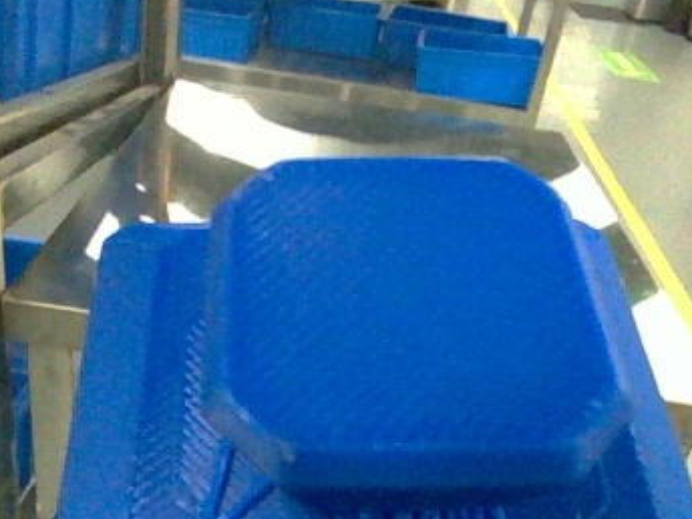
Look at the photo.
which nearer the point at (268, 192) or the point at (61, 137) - The point at (268, 192)
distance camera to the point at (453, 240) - 3 inches
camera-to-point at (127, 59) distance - 44 inches
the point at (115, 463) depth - 3 inches
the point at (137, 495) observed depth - 3 inches
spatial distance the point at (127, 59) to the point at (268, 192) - 44 inches
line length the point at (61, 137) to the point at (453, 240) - 30 inches
